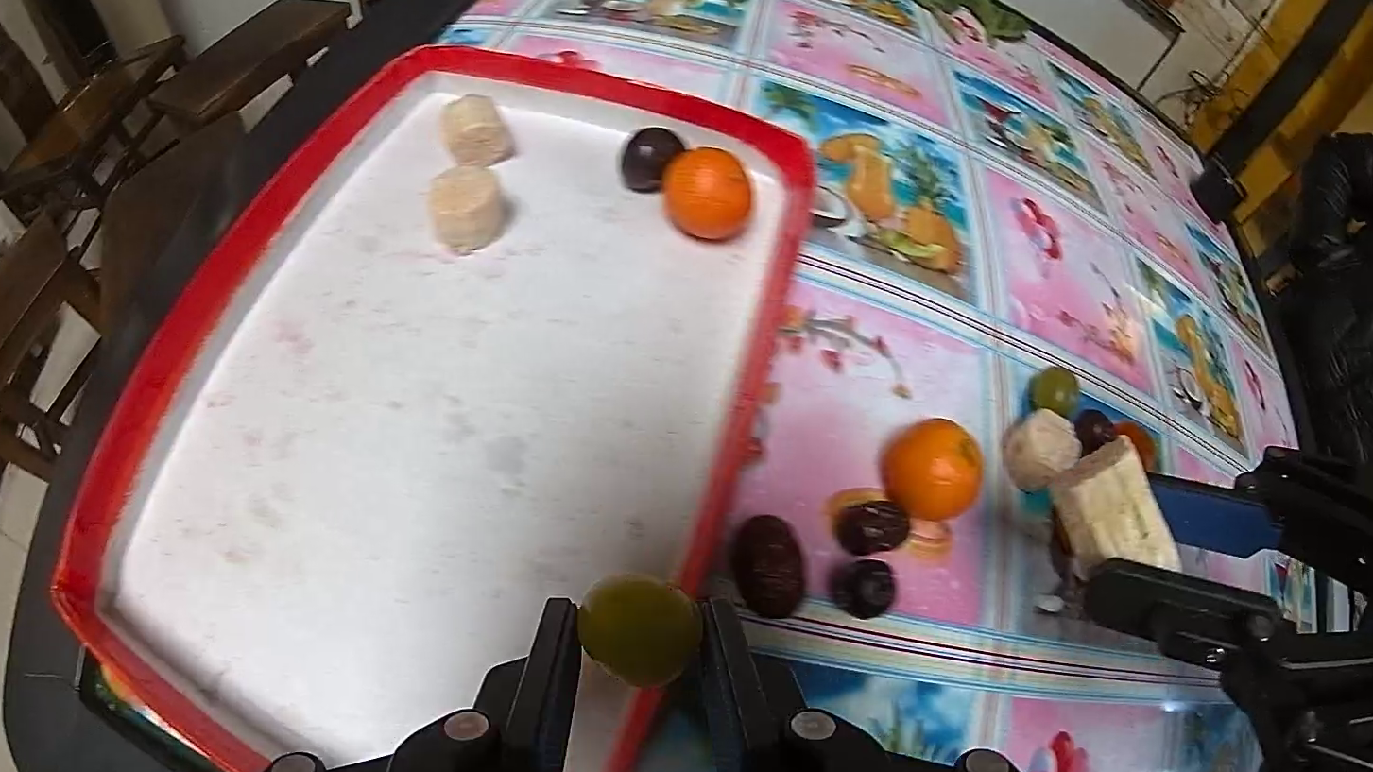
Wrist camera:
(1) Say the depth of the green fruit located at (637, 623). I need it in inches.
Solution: 4.4 inches
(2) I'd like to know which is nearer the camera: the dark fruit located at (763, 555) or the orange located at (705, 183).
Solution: the dark fruit
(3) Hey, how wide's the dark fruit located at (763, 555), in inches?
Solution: 0.9 inches
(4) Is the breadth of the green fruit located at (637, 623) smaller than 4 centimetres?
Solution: yep
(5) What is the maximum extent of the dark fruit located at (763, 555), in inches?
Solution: 1.2 inches
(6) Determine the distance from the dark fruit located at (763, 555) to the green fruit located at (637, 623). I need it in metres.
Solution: 0.069 metres
